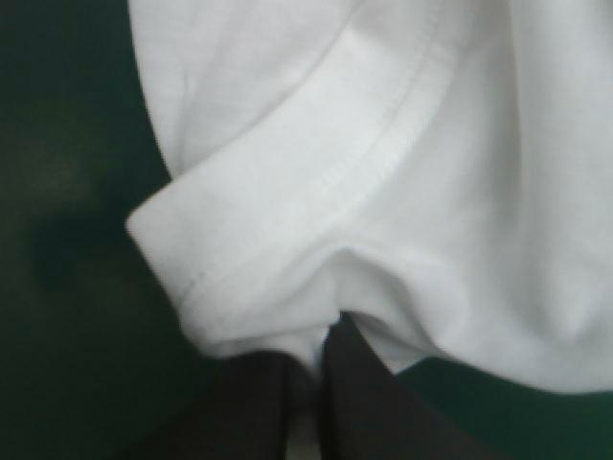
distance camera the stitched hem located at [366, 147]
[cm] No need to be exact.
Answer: Close to 11 cm.
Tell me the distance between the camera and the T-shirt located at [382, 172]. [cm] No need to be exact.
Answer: The depth is 11 cm.
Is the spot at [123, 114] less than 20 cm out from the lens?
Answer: Yes.
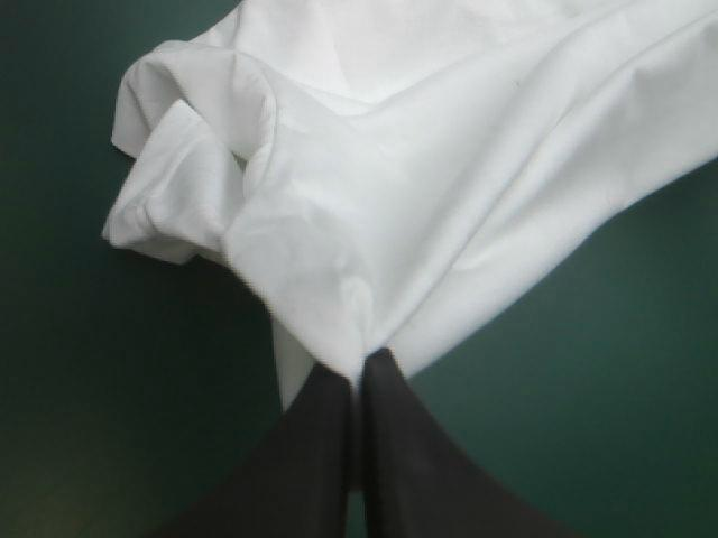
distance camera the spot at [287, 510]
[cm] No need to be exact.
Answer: Close to 6 cm.
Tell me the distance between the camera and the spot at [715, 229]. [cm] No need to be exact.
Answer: The depth is 33 cm.
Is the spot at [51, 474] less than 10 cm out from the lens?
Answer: No.
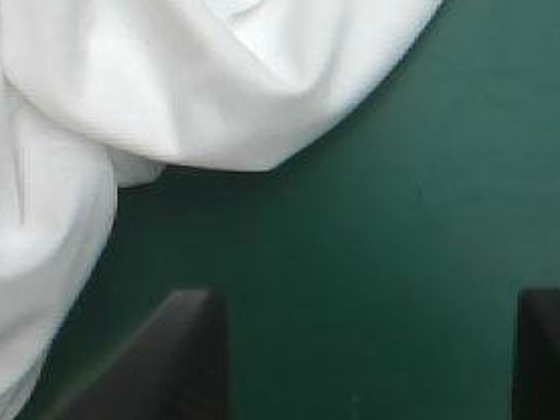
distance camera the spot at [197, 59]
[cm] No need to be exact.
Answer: Close to 29 cm.
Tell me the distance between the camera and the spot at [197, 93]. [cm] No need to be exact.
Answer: The depth is 29 cm.
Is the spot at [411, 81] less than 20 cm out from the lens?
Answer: No.
